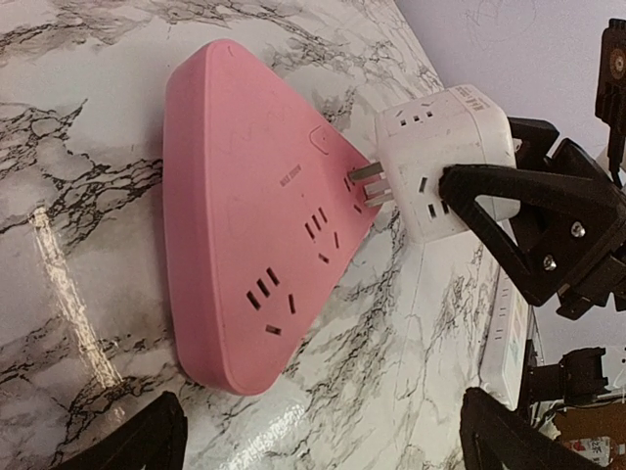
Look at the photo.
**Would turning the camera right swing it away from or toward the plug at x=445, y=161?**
Toward

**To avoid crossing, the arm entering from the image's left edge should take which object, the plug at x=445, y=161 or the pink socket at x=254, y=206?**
The pink socket

